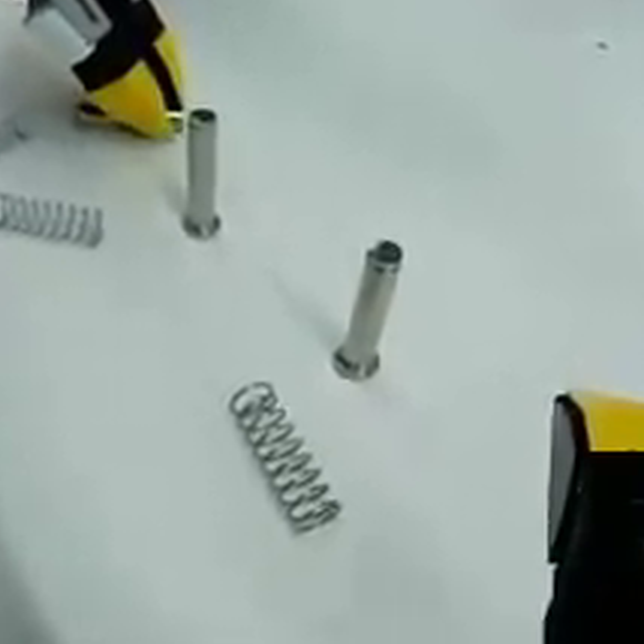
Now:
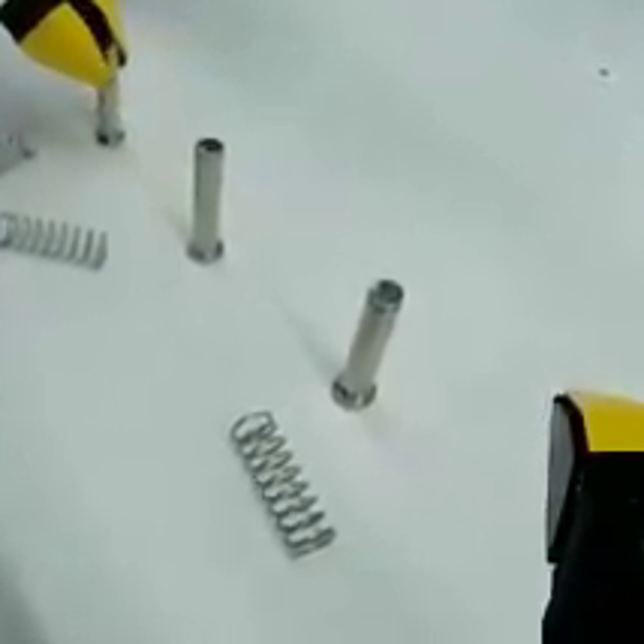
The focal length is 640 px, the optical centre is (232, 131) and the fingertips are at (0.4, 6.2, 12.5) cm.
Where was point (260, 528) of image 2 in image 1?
[262, 503]
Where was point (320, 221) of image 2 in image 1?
[318, 193]
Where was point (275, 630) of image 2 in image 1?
[280, 612]
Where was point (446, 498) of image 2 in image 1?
[453, 469]
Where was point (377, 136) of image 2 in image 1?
[374, 111]
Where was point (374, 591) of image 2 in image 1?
[379, 568]
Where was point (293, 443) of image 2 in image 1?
[294, 415]
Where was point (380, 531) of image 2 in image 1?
[386, 504]
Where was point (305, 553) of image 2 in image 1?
[309, 528]
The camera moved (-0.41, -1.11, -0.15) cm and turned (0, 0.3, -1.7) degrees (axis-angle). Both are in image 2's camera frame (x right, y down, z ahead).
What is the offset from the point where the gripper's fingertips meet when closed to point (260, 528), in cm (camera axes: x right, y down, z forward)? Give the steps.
Match in image 1: (262, 503)
Lens distortion: too large to triangulate
Depth by eye: about 17.4 cm
Right of the camera: about 0.9 cm
Down from the camera: about 12.6 cm
Offset = (right, down, depth) - fingertips = (0.9, 12.6, 17.4) - (0.4, 6.2, 12.5) = (0.5, 6.4, 4.9) cm
Between the fingers? no
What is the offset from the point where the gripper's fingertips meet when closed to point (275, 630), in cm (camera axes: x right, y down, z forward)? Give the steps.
Match in image 1: (280, 612)
Lens distortion: too large to triangulate
Depth by eye: about 14.3 cm
Right of the camera: about 1.2 cm
Down from the camera: about 14.5 cm
Offset = (right, down, depth) - fingertips = (1.2, 14.5, 14.3) - (0.4, 6.2, 12.5) = (0.8, 8.3, 1.8) cm
Between the fingers? no
